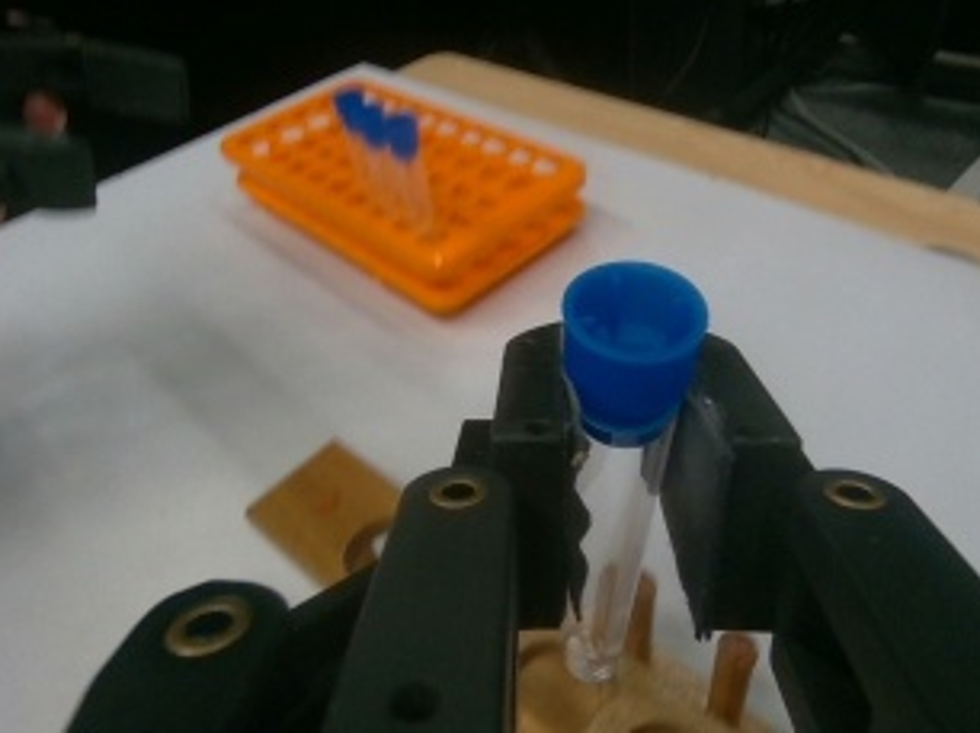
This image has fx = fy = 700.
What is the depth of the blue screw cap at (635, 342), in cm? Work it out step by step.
Physical size ≈ 2.2 cm
Endpoints: (635, 264), (635, 443)
Apparent size = 443 - 264 = 179 px
Distance = focal length × physical size / apparent size = 700 × 2.2 / 179 = 8.6 cm
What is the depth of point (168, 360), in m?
0.388
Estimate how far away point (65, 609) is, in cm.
28.3
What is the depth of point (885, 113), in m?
1.773
